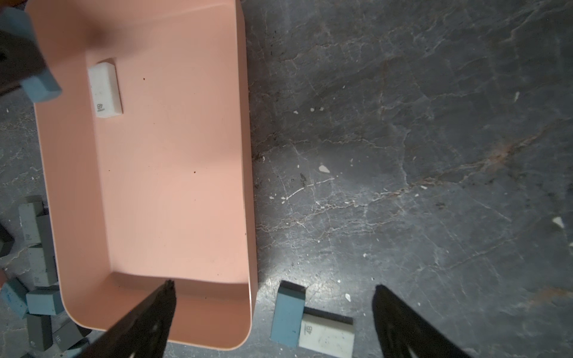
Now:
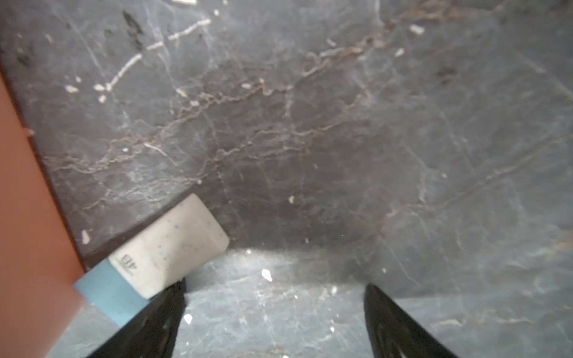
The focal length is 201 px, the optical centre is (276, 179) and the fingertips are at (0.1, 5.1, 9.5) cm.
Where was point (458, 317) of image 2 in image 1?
[474, 347]
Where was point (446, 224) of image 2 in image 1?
[453, 279]
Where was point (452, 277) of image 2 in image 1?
[464, 315]
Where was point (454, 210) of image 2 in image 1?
[457, 271]
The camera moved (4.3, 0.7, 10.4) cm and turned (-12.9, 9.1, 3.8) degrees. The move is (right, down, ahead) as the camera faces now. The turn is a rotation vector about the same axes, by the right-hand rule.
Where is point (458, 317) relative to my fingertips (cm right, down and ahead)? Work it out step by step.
Same point in image 1: (474, 347)
Lens distortion: small, but non-square pixels can throw off triangulation
Depth by eye: about 10.3 cm
Right of the camera: about 9.4 cm
Down from the camera: about 6.6 cm
Offset = (right, down, depth) - fingertips = (9.4, 6.6, 10.3) - (0.1, 5.1, 9.5) = (9.3, 1.5, 0.8) cm
Would the fingertips close on that exact spot? no
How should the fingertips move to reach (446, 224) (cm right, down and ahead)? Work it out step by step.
Same point in image 1: (453, 279)
Lens distortion: small
With the camera's turn undone = (453, 279) rotated by (12.9, -9.1, -3.8) degrees = (397, 211)
Parallax in x = 397 - 446 = -49 px
Pixels from centre = 397 - 276 = 121 px
Depth = (focal length * move right - pixels from centre * move ahead) / parallax = (201 * 4.3 - 121 * 10.4) / (-49) = (864.3 - 1258.4) / (-49) = -394.1 / (-49) = 8.0 cm
Right of the camera = (x - centre x) * depth / focal length = (446 - 276) * 8.0 / 201 = 6.8 cm
Down from the camera = (y - centre y) * depth / focal length = (224 - 179) * 8.0 / 201 = 1.8 cm
Offset = (right, down, depth) - fingertips = (6.8, 1.8, 8.0) - (0.1, 5.1, 9.5) = (6.7, -3.3, -1.5) cm
Would the fingertips close on that exact spot? no
